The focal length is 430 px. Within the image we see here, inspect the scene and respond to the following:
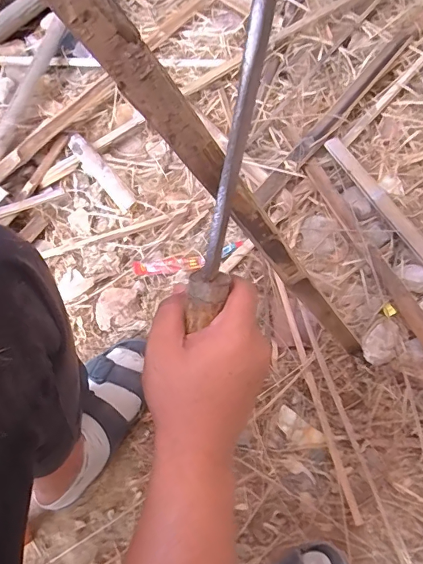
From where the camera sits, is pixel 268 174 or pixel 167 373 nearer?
pixel 167 373

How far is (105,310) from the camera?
0.71 meters

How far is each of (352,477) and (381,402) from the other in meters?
0.11

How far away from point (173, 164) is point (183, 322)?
57.6cm

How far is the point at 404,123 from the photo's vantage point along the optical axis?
2.591ft

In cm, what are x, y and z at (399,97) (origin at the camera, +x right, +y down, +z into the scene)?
(35.8, -35.1, 82.5)

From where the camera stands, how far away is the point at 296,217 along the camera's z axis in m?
0.74

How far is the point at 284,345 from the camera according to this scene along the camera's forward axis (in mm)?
661

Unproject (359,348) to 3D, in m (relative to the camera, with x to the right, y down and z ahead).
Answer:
(0.230, 0.103, 0.673)

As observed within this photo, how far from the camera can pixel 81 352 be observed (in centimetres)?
71.8

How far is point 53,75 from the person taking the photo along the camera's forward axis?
0.95m

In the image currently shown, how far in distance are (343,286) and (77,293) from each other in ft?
1.43

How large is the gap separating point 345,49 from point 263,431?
0.76m

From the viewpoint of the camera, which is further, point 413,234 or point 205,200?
point 205,200

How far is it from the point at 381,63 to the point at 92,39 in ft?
2.55

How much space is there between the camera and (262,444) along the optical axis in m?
0.63

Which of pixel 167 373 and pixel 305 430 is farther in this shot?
pixel 305 430

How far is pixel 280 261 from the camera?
15.81 inches

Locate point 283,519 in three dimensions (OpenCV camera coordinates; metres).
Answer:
(0.099, 0.325, 0.593)

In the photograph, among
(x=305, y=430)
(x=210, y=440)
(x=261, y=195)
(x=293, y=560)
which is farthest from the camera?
(x=261, y=195)

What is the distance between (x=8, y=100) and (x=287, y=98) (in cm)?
57.0

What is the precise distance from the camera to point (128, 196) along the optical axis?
69.2 cm

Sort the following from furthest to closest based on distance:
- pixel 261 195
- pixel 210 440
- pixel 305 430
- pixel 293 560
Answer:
pixel 261 195
pixel 305 430
pixel 293 560
pixel 210 440
